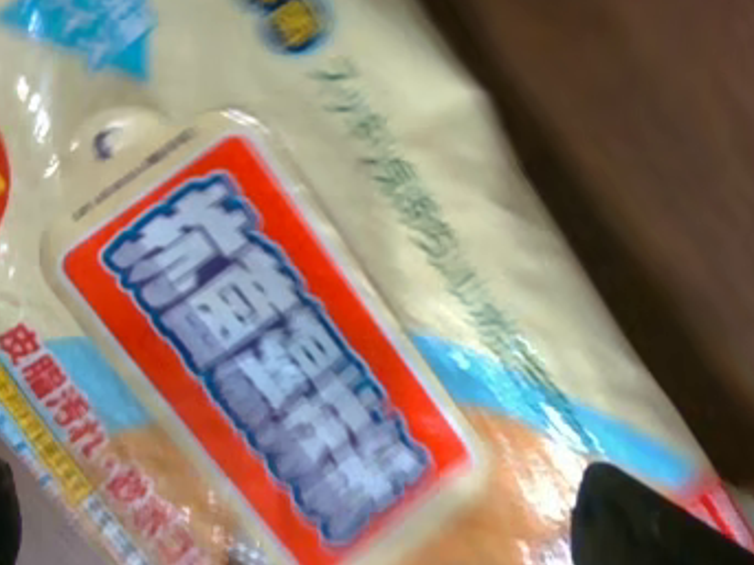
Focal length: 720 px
- Based on the wrist camera, what up or down move of the end effector aligns it with the packet at (258, 170)? Measure in centimeters. Roughly is fine. Answer in JSON. Use signs: + is down.
- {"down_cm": -3}
- What distance separates the packet at (258, 170) from the camera? Measure in centimeters. Roughly is fine. Answer in JSON.
- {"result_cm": 13}
